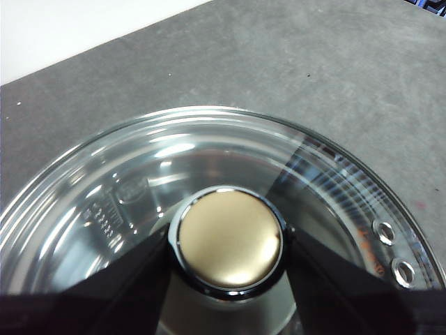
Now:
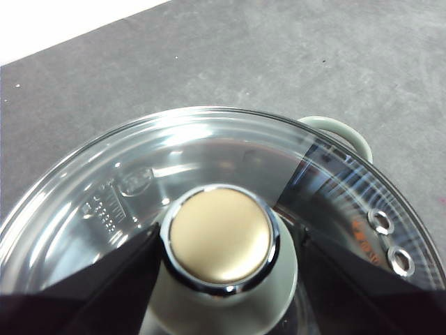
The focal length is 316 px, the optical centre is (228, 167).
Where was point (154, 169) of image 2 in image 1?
[149, 179]
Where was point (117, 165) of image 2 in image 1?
[114, 175]
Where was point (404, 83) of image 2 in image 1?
[384, 95]
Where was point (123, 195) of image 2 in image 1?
[120, 202]
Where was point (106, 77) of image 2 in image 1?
[103, 93]
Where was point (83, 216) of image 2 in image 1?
[85, 221]
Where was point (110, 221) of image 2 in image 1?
[108, 226]
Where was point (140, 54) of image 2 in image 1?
[135, 72]
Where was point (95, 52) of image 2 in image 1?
[93, 71]
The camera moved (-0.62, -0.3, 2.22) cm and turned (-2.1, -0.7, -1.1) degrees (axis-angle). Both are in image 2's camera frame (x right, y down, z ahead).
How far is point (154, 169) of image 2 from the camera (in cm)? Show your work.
In image 1: (149, 179)
Lens distortion: small
With the camera's turn undone = (149, 179) rotated by (2.1, 0.7, 1.1) degrees = (153, 166)
Disparity in y = 166 − 169 = -3 px, too small to triangulate
Estimated depth ≈ 22.9 cm
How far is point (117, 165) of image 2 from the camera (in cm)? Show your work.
In image 1: (114, 175)
Lens distortion: small
With the camera's turn undone = (114, 175) rotated by (2.1, 0.7, 1.1) degrees = (118, 161)
Disparity in y = 161 − 165 = -4 px, too small to triangulate
Estimated depth ≈ 21.5 cm
